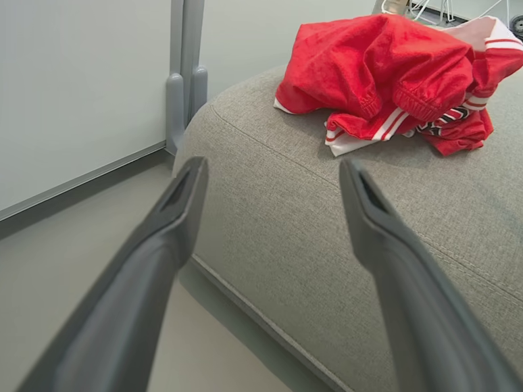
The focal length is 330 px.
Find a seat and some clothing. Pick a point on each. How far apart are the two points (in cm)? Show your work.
Seat: pixel (473, 223), depth ≈ 29.6 cm
Clothing: pixel (398, 76), depth ≈ 30.8 cm
Difference in the image plane ≈ 15.0 cm
Depth difference = 30.8 − 29.6 = 1.2 cm
Straight-line distance = √(difference in the image plane² + depth difference²) = √(15.0² + 1.2²) = 15.0 cm
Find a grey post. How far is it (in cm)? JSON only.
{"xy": [186, 33], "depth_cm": 64.7}
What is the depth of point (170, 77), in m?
0.660
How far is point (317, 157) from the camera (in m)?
0.347
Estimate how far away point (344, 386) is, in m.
0.371
